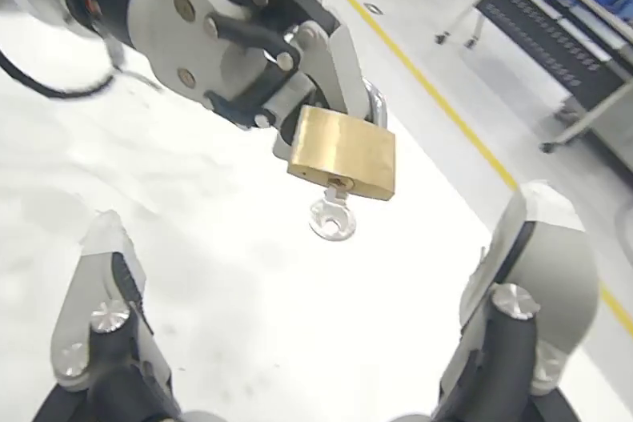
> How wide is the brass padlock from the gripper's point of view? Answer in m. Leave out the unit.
0.030
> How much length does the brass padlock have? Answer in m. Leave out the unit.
0.042
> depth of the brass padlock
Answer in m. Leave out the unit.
0.152
